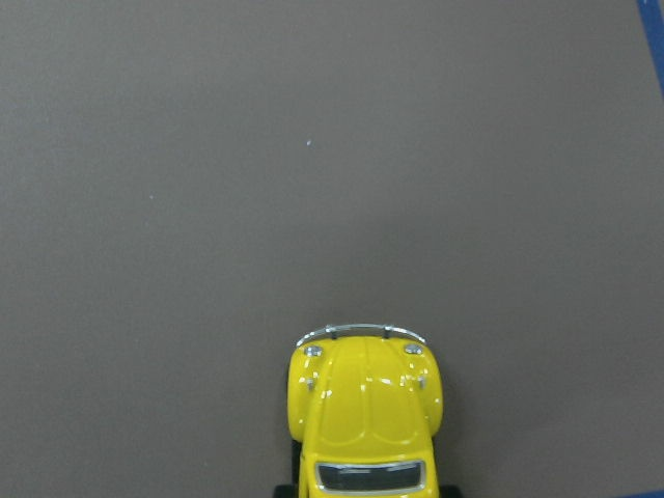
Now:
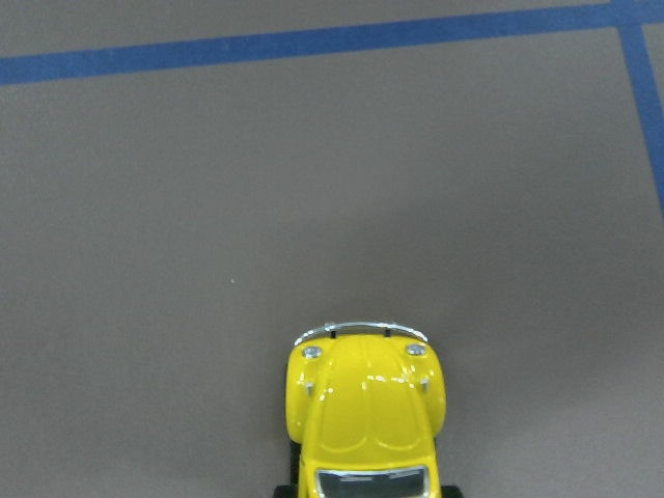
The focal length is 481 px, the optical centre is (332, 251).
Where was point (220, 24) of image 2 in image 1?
out of view
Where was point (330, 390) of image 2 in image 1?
moved
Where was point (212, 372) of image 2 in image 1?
out of view
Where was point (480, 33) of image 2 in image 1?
out of view
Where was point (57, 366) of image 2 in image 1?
out of view
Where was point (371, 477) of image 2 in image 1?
moved
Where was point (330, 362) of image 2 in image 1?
moved
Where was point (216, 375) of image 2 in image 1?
out of view
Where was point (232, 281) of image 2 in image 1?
out of view
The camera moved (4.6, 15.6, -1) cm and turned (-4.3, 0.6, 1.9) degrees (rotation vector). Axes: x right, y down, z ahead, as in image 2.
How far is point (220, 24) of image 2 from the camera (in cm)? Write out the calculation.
Match in image 1: out of view, so can't triangulate
Depth by eye ≈ 17.5 cm
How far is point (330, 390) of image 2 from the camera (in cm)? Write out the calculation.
Match in image 1: it moved, so can't triangulate
Depth by eye ≈ 12.5 cm
